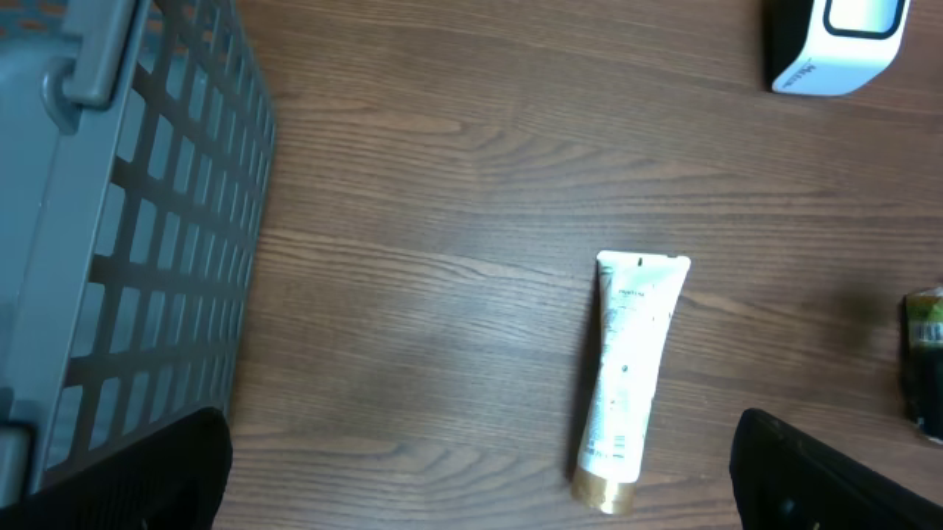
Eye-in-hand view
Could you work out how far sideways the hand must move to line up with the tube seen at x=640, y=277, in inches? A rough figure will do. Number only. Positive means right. 5
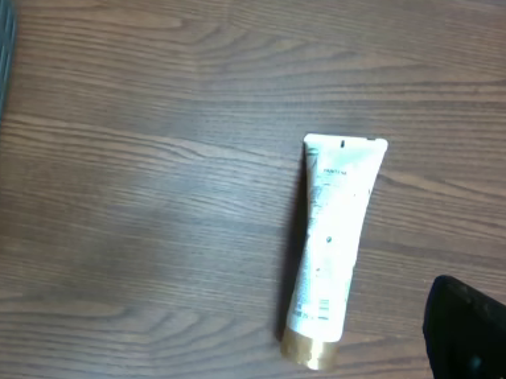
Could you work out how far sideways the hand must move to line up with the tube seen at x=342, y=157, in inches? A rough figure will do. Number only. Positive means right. 5
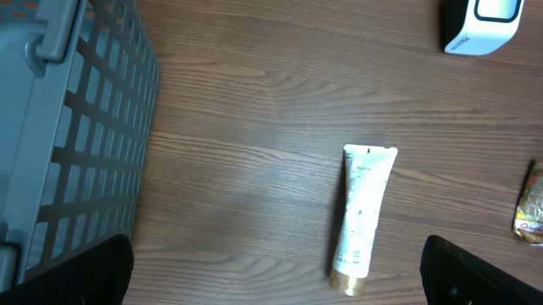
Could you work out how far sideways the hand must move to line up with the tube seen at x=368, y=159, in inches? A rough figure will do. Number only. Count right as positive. 5
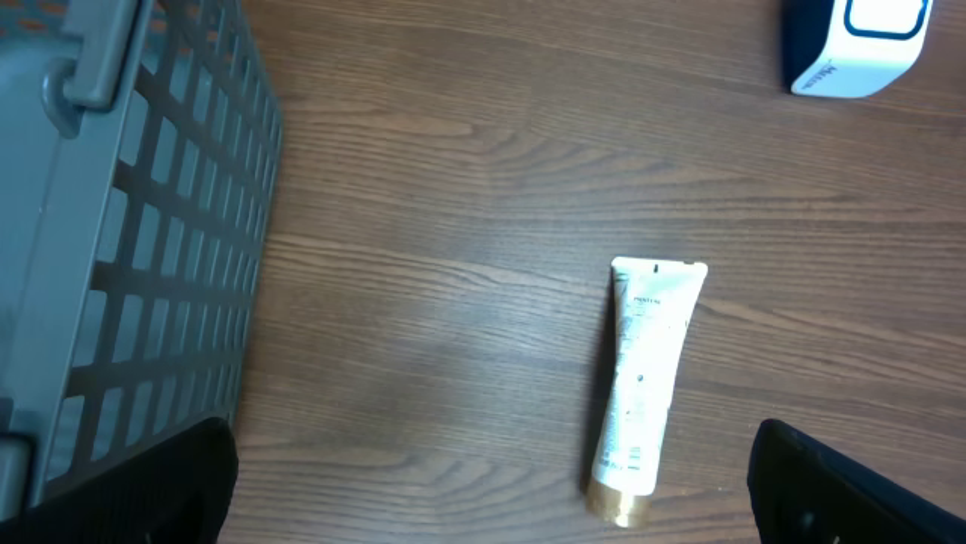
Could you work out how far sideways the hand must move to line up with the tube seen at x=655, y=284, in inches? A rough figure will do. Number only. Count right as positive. 5
